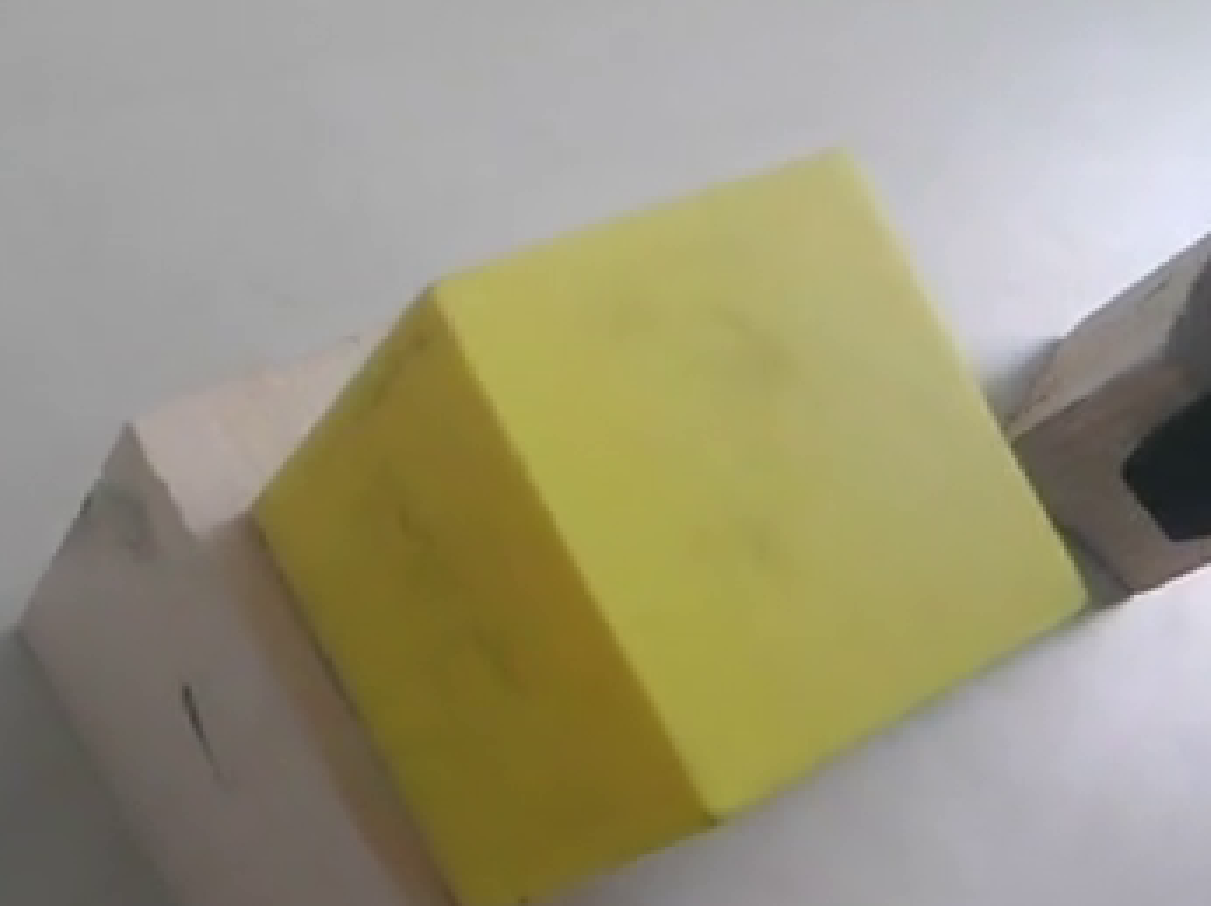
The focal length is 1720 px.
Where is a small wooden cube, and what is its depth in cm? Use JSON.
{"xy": [176, 648], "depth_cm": 23.3}
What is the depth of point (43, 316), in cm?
30.1
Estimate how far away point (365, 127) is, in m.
0.34
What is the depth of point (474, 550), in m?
0.18
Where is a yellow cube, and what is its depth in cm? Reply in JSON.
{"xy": [666, 508], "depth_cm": 17.1}
